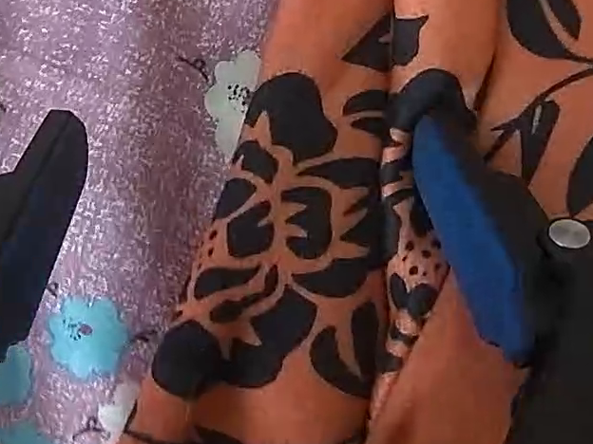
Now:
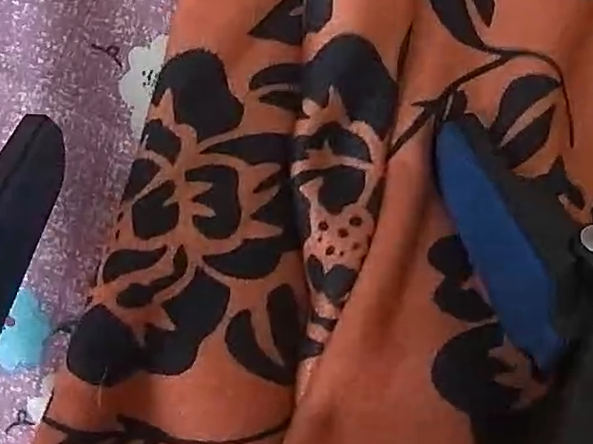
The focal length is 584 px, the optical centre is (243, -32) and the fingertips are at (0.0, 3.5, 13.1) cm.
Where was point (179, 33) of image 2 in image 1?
[274, 55]
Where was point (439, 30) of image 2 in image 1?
[520, 55]
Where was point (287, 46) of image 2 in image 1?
[376, 72]
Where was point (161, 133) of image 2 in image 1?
[257, 154]
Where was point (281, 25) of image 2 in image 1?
[371, 52]
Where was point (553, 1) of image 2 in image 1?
out of view
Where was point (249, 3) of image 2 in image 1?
[342, 29]
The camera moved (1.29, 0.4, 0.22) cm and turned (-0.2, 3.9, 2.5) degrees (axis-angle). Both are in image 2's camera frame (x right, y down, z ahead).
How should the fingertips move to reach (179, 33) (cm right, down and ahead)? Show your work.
Match in image 1: (274, 55)
Lens distortion: small
With the camera's turn undone = (274, 55) rotated by (0.2, -3.9, -2.5) degrees = (238, 52)
Disparity in x = 238 − 179 = 59 px
Pixels from centre = 238 − 243 = -5 px
Depth = (focal length × move right − pixels from centre × move ahead) / disparity = (584 × 1.29 − (-5) × 0.22) / 59 = (753.36 − (-1.1)) / 59 = 754.46 / 59 = 12.8 cm
Right of the camera = (x − centre x) × depth / focal length = (179 − 243) × 12.8 / 584 = -1.4 cm
Down from the camera = (y − centre y) × depth / focal length = (33 − (-32)) × 12.8 / 584 = 1.4 cm
From the fingertips = (right, down, depth) − fingertips = (-1.4, 1.4, 12.8) − (0.0, 3.5, 13.1) = (-1.4, -2.1, -0.3) cm
Between the fingers? no
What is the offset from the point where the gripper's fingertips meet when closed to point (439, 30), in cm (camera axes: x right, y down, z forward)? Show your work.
Match in image 1: (520, 55)
Lens distortion: too large to triangulate
Estimated depth ≈ 11.7 cm
Right of the camera ≈ 4.1 cm
Down from the camera ≈ 1.3 cm
From the fingertips = (right, down, depth) − fingertips = (4.1, 1.3, 11.7) − (0.0, 3.5, 13.1) = (4.1, -2.2, -1.4) cm
Between the fingers? no
